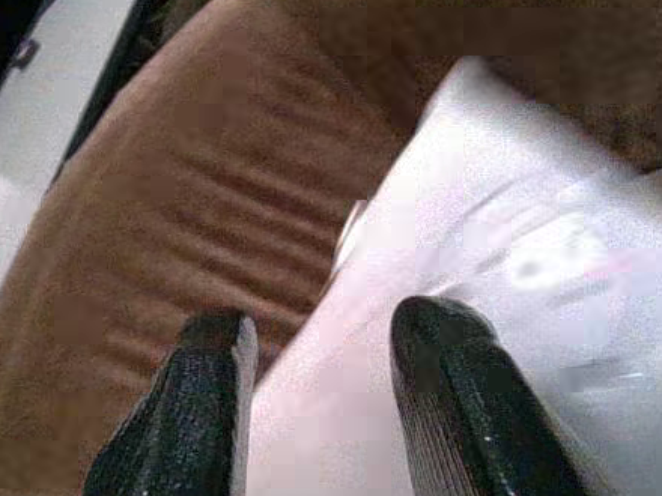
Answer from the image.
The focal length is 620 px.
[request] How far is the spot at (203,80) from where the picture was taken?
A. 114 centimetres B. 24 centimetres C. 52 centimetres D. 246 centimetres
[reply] C. 52 centimetres
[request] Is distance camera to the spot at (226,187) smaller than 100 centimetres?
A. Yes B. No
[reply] A. Yes
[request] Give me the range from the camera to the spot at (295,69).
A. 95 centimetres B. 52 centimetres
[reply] B. 52 centimetres
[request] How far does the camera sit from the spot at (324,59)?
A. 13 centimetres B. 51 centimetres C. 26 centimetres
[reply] B. 51 centimetres
